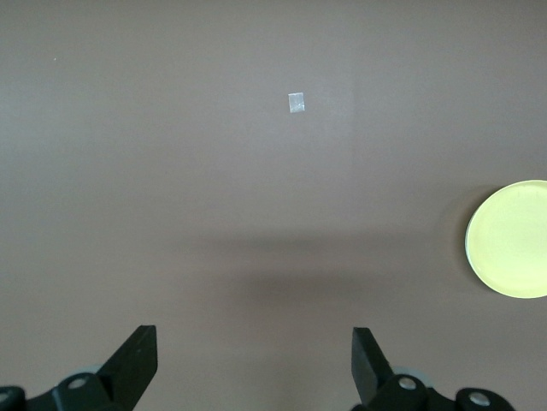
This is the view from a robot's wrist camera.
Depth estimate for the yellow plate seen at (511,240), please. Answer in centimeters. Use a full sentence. In camera coordinates, the yellow plate seen at (511,240) has a depth of 52.9 centimeters.
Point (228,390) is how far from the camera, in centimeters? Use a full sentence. Point (228,390) appears at a camera distance of 61.6 centimeters.
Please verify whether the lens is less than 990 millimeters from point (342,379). Yes.
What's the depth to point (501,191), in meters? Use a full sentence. From the viewpoint of this photo, point (501,191) is 0.518 meters away.
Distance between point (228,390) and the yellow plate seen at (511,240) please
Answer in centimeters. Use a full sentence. A straight line from point (228,390) to the yellow plate seen at (511,240) would be 55.8 centimeters long.
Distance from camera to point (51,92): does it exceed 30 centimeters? Yes.
